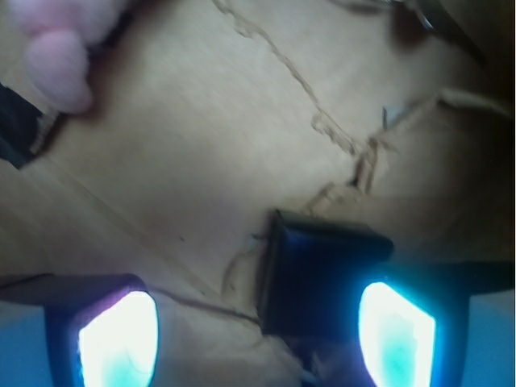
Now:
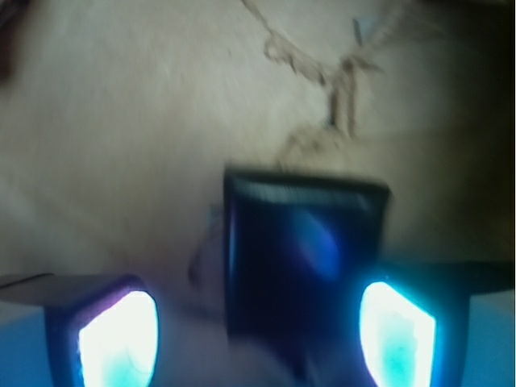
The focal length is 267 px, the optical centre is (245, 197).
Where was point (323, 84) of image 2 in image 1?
[353, 154]
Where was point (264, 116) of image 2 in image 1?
[303, 172]
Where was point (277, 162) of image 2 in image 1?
[309, 207]
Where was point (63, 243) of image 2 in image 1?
[127, 250]
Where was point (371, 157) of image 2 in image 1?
[378, 212]
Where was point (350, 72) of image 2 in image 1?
[374, 148]
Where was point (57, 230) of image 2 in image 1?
[124, 240]
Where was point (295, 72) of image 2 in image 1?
[333, 142]
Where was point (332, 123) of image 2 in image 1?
[354, 184]
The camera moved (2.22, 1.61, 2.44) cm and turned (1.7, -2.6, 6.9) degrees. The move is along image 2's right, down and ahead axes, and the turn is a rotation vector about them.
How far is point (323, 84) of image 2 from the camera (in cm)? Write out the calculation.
In image 1: (353, 154)
Lens distortion: small
With the camera's turn undone = (353, 154) rotated by (-1.7, 2.6, -6.9) degrees = (361, 148)
Shift in y = 148 - 84 = 64 px
Pixels from centre = 148 - 197 = -49 px
Depth = (focal length × move down - pixels from centre × move ahead) / shift = (267 × 1.61 - (-49) × 2.44) / 64 = (429.87 - (-119.56)) / 64 = 549.43 / 64 = 8.6 cm
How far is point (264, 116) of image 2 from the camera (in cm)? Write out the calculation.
In image 1: (303, 172)
Lens distortion: small
With the camera's turn undone = (303, 172) rotated by (-1.7, 2.6, -6.9) degrees = (313, 172)
Shift in y = 172 - 116 = 56 px
Pixels from centre = 172 - 197 = -25 px
Depth = (focal length × move down - pixels from centre × move ahead) / shift = (267 × 1.61 - (-25) × 2.44) / 56 = (429.87 - (-61)) / 56 = 490.87 / 56 = 8.8 cm
